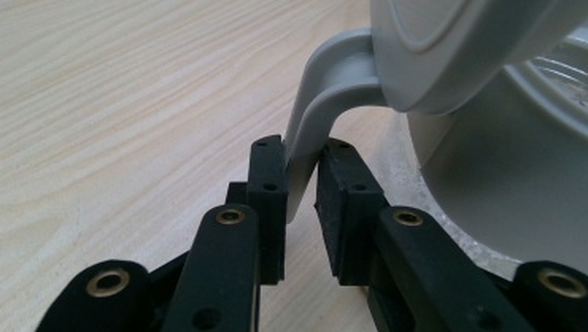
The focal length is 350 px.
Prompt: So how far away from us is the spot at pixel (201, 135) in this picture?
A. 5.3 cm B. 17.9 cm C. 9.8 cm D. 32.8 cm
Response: B

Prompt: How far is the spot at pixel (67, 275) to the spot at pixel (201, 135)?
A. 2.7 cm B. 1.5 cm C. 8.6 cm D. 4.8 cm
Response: C

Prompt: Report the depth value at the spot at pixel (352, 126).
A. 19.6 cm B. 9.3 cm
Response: A

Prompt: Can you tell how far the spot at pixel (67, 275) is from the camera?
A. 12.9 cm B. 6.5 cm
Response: A

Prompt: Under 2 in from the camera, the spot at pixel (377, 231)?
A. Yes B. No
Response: B

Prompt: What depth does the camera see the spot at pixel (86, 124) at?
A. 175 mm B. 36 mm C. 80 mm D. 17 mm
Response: A

